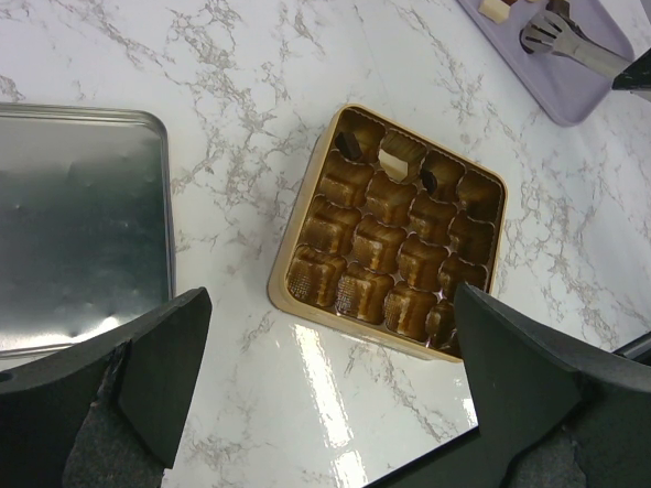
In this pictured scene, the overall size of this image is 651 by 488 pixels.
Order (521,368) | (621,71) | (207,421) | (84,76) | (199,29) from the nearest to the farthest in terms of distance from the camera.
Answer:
1. (521,368)
2. (207,421)
3. (84,76)
4. (199,29)
5. (621,71)

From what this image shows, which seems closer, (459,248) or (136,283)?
(136,283)

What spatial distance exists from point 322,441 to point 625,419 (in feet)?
1.086

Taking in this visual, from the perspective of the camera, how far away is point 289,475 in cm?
34.3

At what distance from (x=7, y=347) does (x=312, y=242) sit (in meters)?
0.234

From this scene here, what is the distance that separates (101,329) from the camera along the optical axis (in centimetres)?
31.9

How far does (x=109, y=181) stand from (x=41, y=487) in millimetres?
314

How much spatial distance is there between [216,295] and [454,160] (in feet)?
0.798

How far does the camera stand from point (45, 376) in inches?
2.97

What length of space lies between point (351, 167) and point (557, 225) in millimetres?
277

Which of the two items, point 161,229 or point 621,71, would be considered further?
point 621,71

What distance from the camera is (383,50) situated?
0.464 m

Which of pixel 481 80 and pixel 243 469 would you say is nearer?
pixel 243 469

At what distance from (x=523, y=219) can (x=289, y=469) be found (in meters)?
0.355

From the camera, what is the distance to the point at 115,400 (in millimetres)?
87

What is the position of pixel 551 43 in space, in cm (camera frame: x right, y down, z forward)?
(26.6, -23.7, 49.8)

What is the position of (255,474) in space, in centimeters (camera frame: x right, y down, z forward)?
(-5.5, 17.9, 33.5)

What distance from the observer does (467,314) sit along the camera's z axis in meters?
0.133

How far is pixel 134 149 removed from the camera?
0.354 metres

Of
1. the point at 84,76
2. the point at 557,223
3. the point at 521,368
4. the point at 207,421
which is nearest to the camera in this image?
the point at 521,368

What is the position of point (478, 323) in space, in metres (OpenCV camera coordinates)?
(0.044, 0.023, 0.123)

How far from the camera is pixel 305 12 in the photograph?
1.448 ft

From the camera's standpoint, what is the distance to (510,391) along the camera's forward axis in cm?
10.0
